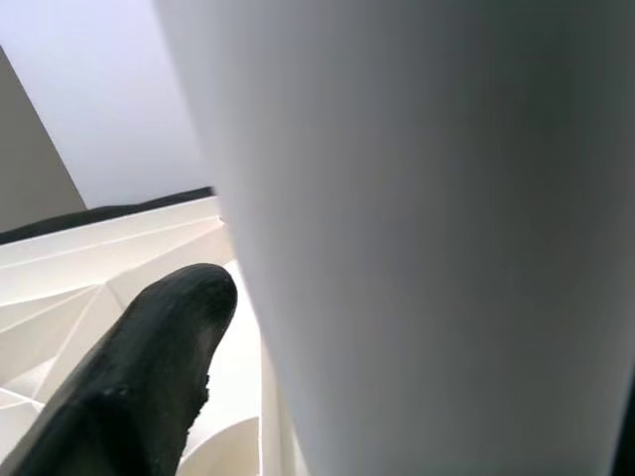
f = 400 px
Tell me how far into the scene the leg at column 427, row 239 sits, measured from the camera.
=> Approx. 48 mm.
Camera distance of point column 614, row 21?
=> Approx. 35 mm.
camera to point column 210, row 328 distance pls
=> Approx. 79 mm.
Point column 51, row 124 farther than point column 570, row 321 by?
=> Approx. 436 mm.
